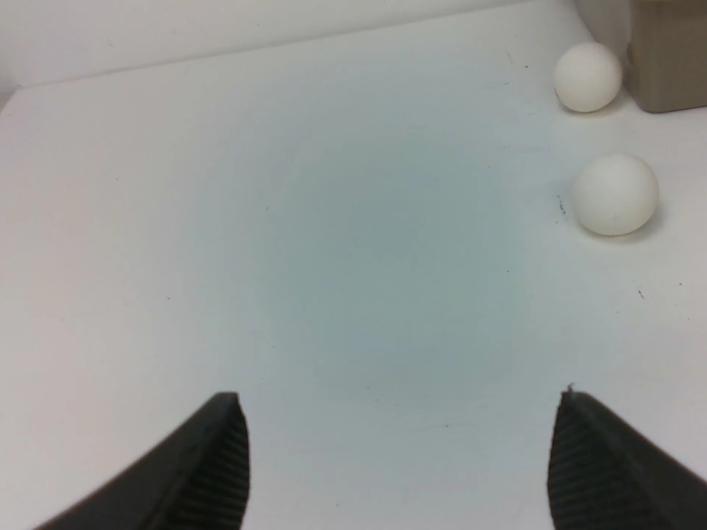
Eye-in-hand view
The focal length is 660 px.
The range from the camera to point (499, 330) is 30 cm.
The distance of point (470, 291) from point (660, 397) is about 10 cm.
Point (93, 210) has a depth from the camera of 44 cm.
